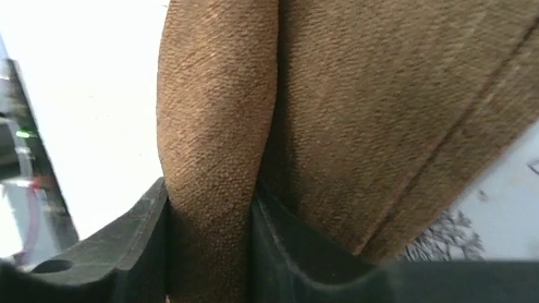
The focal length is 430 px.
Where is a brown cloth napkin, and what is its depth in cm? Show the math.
Position in the image: (362, 40)
Edge pixels: (158, 125), (526, 125)
Size in the image = 526 - 158 = 368 px
Real size ≈ 8.3 cm
Distance = focal length × real size / size in the image = 430 × 8.3 / 368 = 9.7 cm
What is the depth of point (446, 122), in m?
0.089
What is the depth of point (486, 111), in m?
0.083
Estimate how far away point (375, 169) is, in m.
0.104
